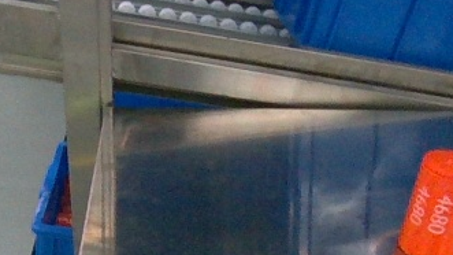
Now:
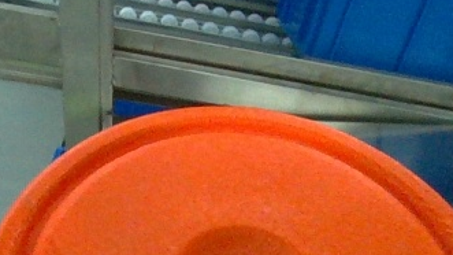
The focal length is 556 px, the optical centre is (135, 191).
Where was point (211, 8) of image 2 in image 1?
[209, 2]
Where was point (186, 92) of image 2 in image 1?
[185, 83]
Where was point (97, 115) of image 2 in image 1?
[98, 108]
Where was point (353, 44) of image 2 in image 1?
[349, 33]
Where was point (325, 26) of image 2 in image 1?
[321, 16]
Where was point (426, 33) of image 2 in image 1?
[421, 21]
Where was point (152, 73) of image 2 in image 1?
[151, 65]
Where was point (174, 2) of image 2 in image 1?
out of view
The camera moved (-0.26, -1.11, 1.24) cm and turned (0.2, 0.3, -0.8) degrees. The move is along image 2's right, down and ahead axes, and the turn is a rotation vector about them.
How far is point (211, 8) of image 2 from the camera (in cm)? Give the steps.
Match in image 1: (209, 2)
Lens distortion: small
Without the rotation = (209, 2) rotated by (-0.2, -0.3, 0.8) degrees = (209, 5)
Disparity in y = 5 − 8 = -3 px, too small to triangulate
Depth by eye ≈ 114.5 cm
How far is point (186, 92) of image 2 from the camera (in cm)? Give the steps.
Match in image 1: (185, 83)
Lens distortion: small
Without the rotation = (185, 83) rotated by (-0.2, -0.3, 0.8) degrees = (184, 86)
Disparity in y = 86 − 92 = -6 px, too small to triangulate
Depth by eye ≈ 74.1 cm
